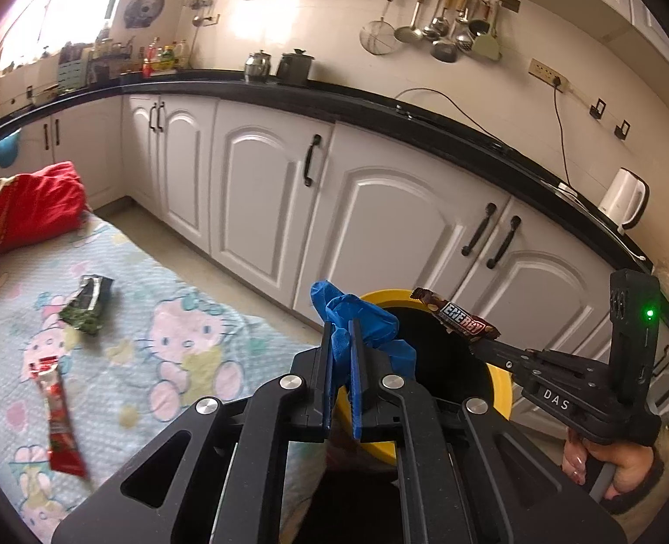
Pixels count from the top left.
The range from the camera to pixel (357, 136) is 505 millimetres.
Checking pixel (291, 184) against pixel (223, 447), the one with less depth is pixel (223, 447).
The z-distance from the camera to pixel (196, 82) is 570 millimetres.
The estimated distance from pixel (257, 194) to pixel (223, 447) is 724 millimetres.
The vector from pixel (291, 184) to pixel (358, 175) has a length of 184 millimetres.
Pixel (358, 175) is at a depth of 549 millimetres.
Pixel (257, 194) sits 706 millimetres from the camera.
